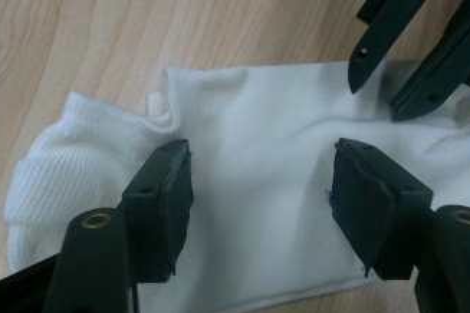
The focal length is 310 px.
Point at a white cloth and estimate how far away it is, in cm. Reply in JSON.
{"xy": [262, 118], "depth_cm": 10.6}
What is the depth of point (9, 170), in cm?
12.0
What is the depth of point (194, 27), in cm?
13.8
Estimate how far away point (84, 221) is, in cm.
6.6
